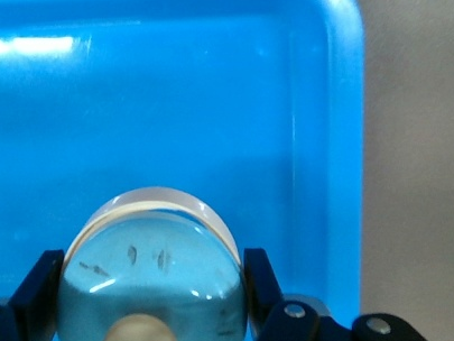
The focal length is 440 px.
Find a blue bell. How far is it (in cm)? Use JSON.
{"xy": [153, 286], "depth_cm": 11.6}
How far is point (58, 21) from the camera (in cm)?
20.7
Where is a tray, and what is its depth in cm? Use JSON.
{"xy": [331, 95], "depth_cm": 17.2}
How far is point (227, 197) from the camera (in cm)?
21.3
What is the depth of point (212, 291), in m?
0.118
